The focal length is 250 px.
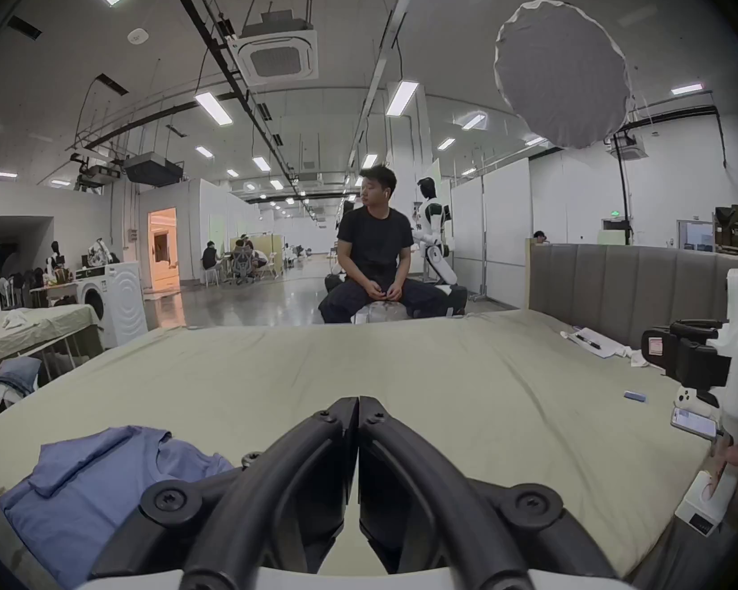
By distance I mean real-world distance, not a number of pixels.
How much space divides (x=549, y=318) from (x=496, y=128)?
756.7cm

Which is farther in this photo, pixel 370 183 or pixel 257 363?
pixel 370 183

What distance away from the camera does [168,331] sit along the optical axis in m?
0.96

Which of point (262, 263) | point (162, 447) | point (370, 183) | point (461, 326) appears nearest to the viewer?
point (162, 447)

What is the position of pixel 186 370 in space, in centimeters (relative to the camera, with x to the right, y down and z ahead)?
(-54.4, 23.2, 61.2)

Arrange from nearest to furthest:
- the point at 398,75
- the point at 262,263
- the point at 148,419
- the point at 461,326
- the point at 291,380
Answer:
the point at 148,419 < the point at 291,380 < the point at 461,326 < the point at 398,75 < the point at 262,263

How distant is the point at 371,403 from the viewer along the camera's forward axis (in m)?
0.10

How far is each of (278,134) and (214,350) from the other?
7.24 metres

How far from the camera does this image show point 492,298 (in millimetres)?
3309

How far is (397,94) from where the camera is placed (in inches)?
134.28

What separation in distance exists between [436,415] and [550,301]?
0.94 m

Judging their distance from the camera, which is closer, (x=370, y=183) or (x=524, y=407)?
(x=524, y=407)

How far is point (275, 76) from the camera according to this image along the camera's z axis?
2395 millimetres

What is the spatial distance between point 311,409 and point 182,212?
7.32 meters

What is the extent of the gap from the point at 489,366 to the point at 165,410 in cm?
82.6

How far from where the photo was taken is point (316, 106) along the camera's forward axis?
521.3 centimetres

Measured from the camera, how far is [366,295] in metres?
1.51

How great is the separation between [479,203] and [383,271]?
2.62 metres

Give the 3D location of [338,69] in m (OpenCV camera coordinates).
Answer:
(-0.580, -4.784, 3.963)

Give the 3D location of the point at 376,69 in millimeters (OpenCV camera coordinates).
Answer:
(198, -4128, 3453)

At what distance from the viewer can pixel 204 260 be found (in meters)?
5.50

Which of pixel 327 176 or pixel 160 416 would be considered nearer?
pixel 160 416

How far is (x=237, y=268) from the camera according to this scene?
5.75 meters
